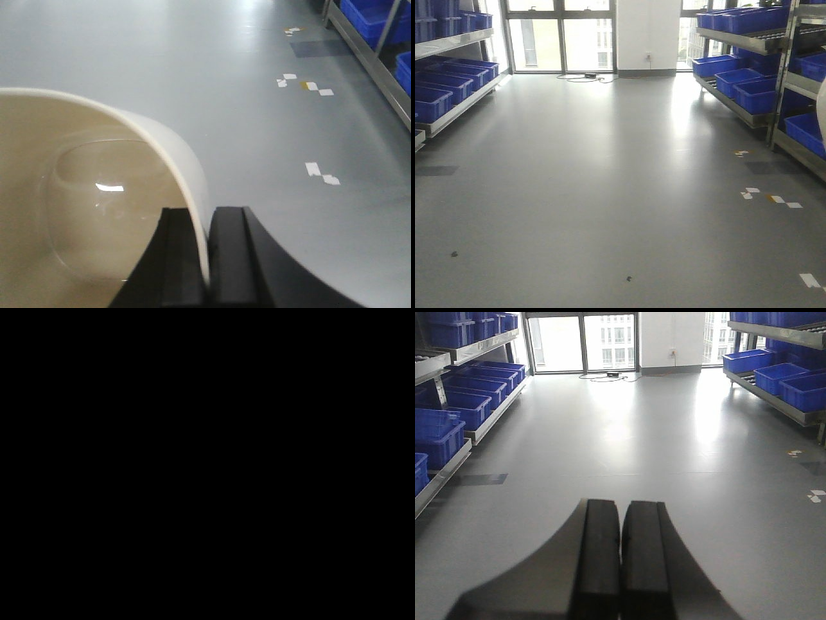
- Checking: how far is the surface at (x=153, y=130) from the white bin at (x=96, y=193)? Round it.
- 9 cm
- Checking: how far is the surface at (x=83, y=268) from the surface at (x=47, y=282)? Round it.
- 2 cm
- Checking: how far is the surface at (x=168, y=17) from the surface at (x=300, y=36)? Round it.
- 91 cm
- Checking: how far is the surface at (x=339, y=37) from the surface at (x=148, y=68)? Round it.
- 119 cm
